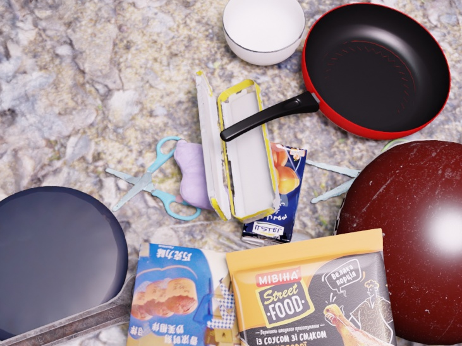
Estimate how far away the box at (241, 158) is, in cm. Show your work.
Opposite edges: (230, 87), (247, 223)
Actual size parallel to the image plane ≈ 17.2 cm
Apparent size = √((247 - 230)² + (223 - 87)²) = 137 px
Focal length ≈ 580 px
Depth = focal length · actual size / apparent size = 580 · 17.2 / 137 = 72.8 cm
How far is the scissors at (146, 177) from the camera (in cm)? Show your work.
Opposite edges: (111, 209), (200, 209)
Actual size parallel to the image plane ≈ 11.6 cm
Apparent size = 200 - 111 = 89 px
Depth = focal length · actual size / apparent size = 580 · 11.6 / 89 = 75.6 cm
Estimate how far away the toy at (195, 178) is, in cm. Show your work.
Opposite edges: (185, 140), (197, 207)
Actual size parallel to the image plane ≈ 8.8 cm
Apparent size = √((197 - 185)² + (207 - 140)²) = 68 px
Depth = focal length · actual size / apparent size = 580 · 8.8 / 68 = 75.1 cm
